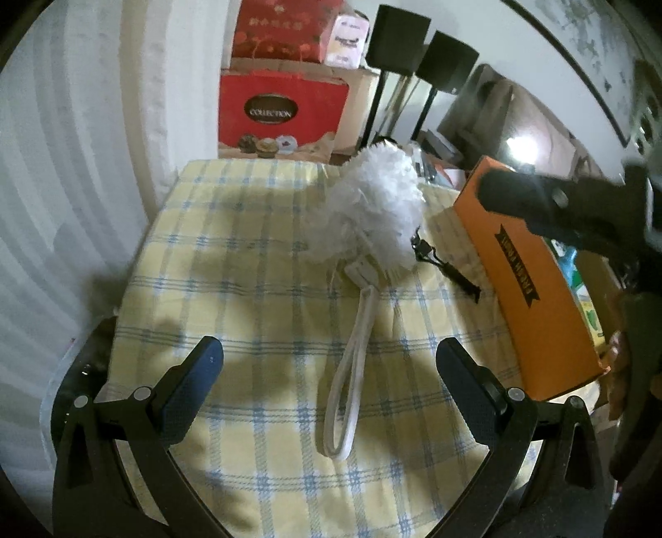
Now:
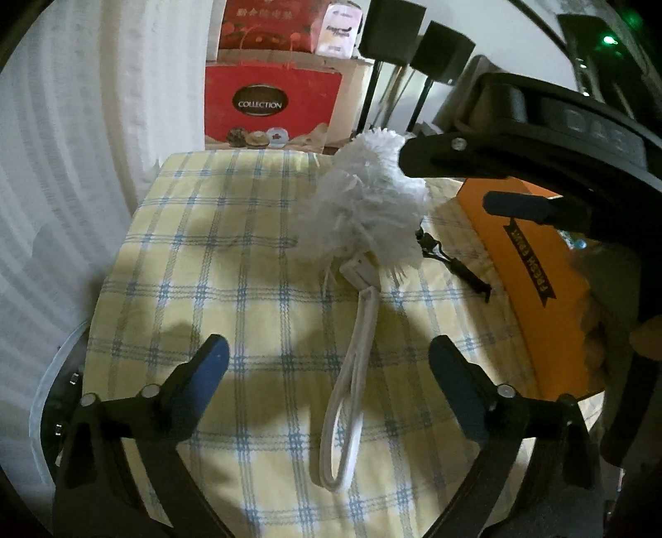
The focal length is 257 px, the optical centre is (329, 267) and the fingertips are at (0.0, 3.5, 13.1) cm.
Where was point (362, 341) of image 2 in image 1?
[361, 333]
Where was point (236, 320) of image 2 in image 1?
[255, 312]
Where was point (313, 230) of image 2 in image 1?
[322, 236]
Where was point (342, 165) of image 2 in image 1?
[349, 179]
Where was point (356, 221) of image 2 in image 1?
[359, 229]
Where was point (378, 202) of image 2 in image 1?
[379, 213]
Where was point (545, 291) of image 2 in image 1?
[530, 293]
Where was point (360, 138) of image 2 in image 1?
[365, 153]
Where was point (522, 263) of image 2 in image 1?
[510, 268]
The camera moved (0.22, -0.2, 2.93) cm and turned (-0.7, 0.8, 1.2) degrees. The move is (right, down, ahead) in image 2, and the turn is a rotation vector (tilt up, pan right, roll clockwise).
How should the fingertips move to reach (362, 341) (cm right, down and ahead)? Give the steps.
Same point in image 1: (361, 333)
Lens distortion: too large to triangulate
Depth ≈ 14.7 cm
Right of the camera ≈ 2.0 cm
Down from the camera ≈ 4.4 cm
Offset = (right, down, depth) − fingertips = (2.0, 4.4, 14.7) − (0.0, 3.5, 13.1) = (2.0, 0.9, 1.6) cm
Between the fingers? maybe
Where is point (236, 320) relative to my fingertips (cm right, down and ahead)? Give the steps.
Same point in image 1: (255, 312)
Lens distortion: too large to triangulate
Depth ≈ 15.2 cm
Right of the camera ≈ -5.8 cm
Down from the camera ≈ 3.4 cm
Offset = (right, down, depth) − fingertips = (-5.8, 3.4, 15.2) − (0.0, 3.5, 13.1) = (-5.8, -0.1, 2.1) cm
Between the fingers? no
